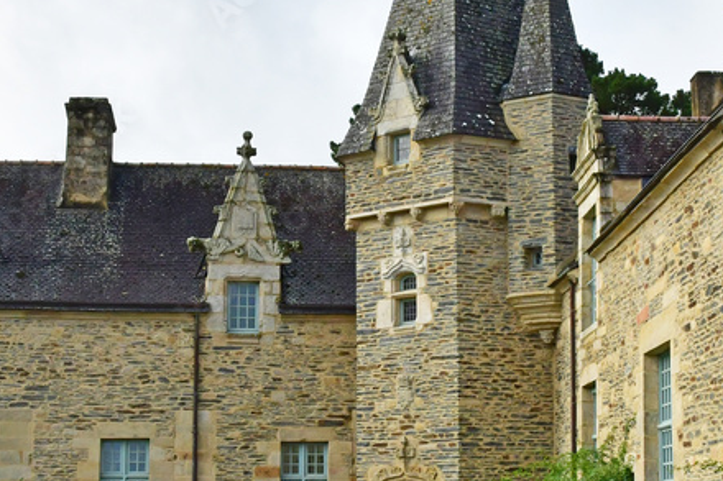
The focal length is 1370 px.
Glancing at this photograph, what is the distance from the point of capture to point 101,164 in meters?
25.3

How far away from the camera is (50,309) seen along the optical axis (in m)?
23.2

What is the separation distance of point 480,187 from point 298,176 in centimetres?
555

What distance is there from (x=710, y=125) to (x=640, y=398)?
4070 mm

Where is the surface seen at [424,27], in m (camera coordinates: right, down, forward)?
(1.07, -3.61, 23.29)

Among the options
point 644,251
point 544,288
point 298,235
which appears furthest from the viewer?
point 298,235

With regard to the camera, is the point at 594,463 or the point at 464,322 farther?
the point at 464,322

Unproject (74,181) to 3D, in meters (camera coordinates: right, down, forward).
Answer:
(-5.22, -1.07, 25.19)

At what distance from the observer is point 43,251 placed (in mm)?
24163

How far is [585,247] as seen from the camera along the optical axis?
60.9 ft

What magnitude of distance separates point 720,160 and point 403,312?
1043cm

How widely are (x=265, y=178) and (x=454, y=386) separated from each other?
6954mm

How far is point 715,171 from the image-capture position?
12.1 meters

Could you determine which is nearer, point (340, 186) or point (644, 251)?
point (644, 251)

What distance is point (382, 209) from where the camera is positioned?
2220 centimetres

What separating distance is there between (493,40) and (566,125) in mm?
2349

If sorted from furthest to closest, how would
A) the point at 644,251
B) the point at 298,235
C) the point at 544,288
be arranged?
the point at 298,235 → the point at 544,288 → the point at 644,251

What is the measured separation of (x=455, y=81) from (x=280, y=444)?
6.70 meters

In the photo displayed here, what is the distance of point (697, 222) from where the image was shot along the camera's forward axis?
1275 centimetres

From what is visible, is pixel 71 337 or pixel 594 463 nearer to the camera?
pixel 594 463

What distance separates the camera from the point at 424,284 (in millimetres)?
21488

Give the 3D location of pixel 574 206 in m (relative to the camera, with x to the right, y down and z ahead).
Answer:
(3.34, -0.54, 21.49)

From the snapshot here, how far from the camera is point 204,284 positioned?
931 inches
